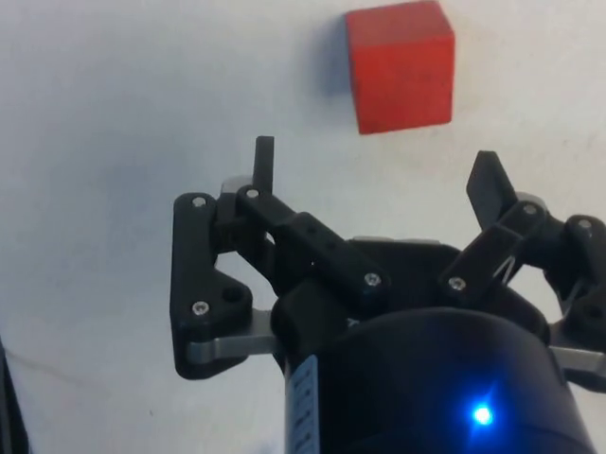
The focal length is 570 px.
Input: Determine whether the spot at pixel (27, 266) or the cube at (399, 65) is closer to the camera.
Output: the cube at (399, 65)
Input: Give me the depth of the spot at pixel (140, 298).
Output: around 46.8 cm
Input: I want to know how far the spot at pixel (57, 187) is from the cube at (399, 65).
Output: around 24.9 cm
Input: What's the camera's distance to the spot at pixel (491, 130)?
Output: around 37.5 cm
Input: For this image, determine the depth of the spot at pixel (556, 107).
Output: around 36.6 cm
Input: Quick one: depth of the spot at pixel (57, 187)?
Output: around 39.8 cm
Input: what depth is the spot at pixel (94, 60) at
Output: around 33.9 cm
